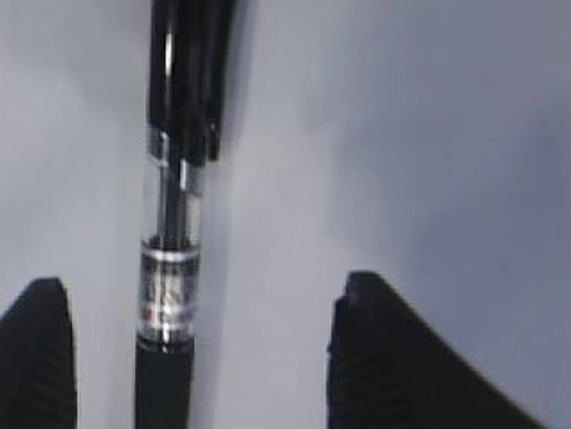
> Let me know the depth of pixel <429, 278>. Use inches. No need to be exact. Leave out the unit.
7
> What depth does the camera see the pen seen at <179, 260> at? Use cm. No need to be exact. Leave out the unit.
17
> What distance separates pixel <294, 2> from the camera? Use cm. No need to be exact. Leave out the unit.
16
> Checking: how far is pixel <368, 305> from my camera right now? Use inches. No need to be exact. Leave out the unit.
4
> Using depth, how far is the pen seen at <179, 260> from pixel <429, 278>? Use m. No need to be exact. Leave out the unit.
0.05
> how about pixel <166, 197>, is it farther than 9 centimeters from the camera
Yes
